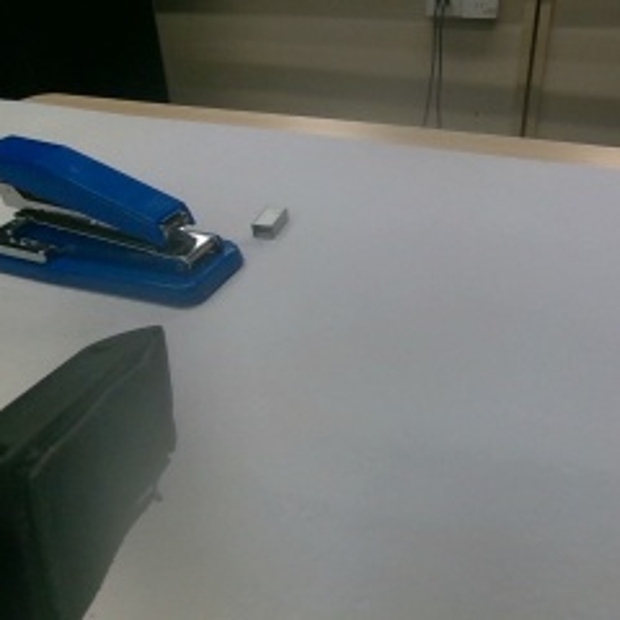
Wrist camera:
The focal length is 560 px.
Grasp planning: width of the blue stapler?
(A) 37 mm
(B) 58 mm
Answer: B
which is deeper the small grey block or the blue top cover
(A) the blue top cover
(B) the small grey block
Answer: B
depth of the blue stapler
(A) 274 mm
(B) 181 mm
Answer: A
